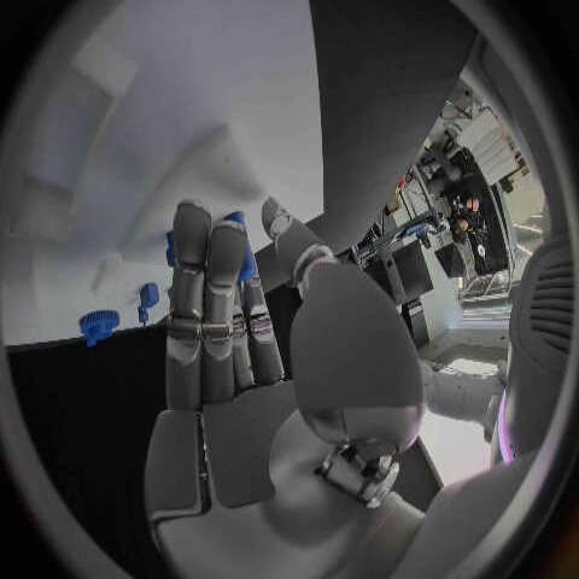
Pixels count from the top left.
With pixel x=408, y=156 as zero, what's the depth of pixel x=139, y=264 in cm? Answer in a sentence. My estimate is -3.2 cm.
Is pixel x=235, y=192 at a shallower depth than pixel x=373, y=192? yes
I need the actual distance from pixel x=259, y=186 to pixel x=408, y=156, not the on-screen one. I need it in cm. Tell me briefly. Just about 18.8 cm.
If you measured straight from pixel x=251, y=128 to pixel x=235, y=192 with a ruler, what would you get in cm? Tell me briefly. Somewhere around 4.2 cm.
